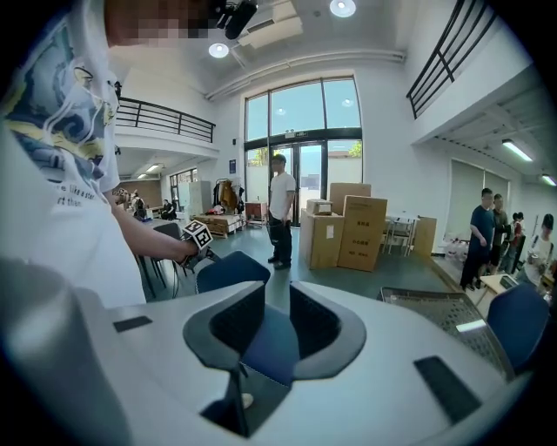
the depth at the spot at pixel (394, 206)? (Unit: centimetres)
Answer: Around 252.2 cm
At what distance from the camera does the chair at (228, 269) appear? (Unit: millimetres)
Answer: Around 601 mm
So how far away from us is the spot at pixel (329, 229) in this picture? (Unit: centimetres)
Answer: Around 176.3 cm
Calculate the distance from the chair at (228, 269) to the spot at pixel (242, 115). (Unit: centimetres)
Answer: Around 498.0 cm
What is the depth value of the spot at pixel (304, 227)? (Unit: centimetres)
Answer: Around 220.6 cm
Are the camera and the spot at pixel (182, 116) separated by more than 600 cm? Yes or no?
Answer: No
